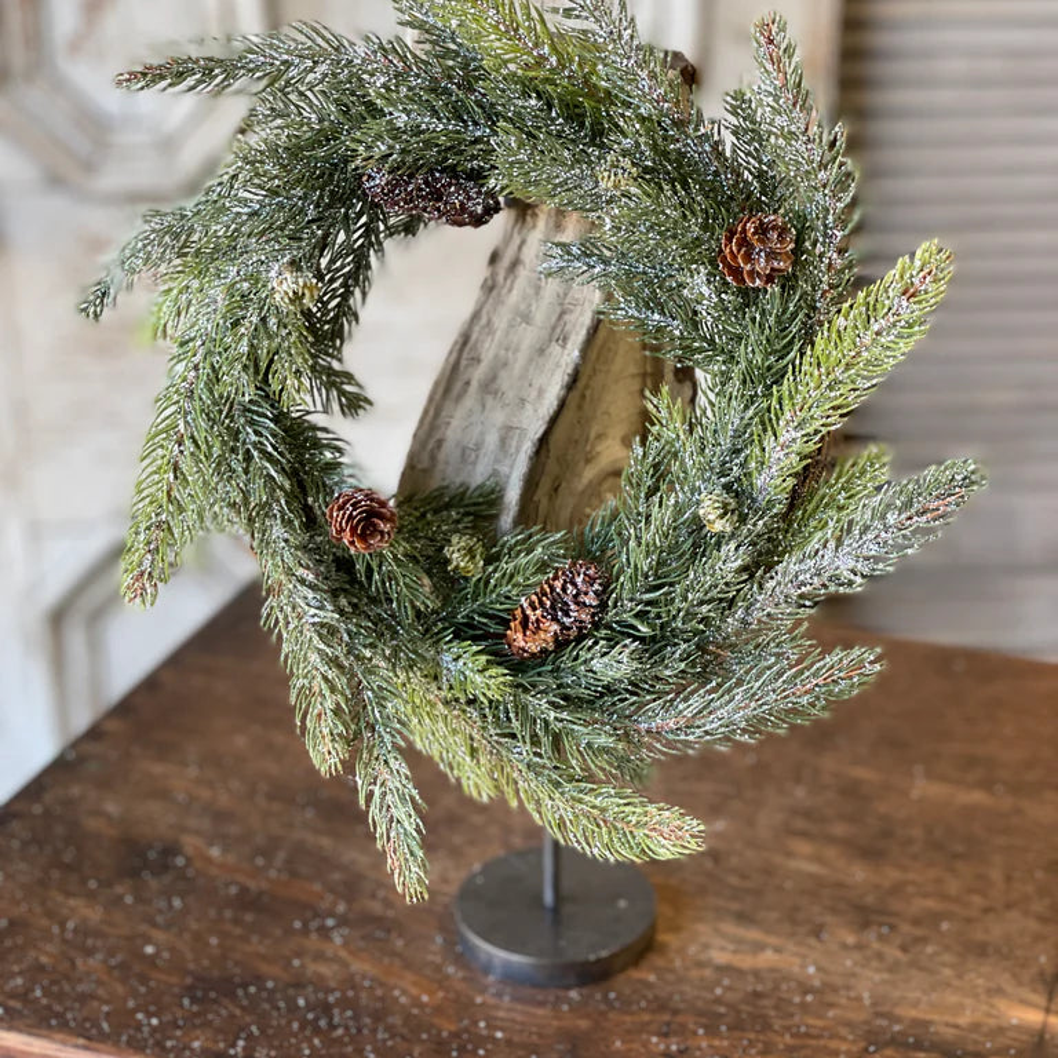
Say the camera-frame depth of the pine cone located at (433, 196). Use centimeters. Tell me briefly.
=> 85.7 cm from the camera.
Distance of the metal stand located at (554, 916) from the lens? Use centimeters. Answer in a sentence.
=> It's roughly 102.0 cm from the lens.
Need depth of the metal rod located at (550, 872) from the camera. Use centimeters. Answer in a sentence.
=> Its depth is about 102.1 cm.
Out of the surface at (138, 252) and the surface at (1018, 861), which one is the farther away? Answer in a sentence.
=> The surface at (1018, 861), it's more distant.
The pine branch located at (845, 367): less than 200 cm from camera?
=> yes
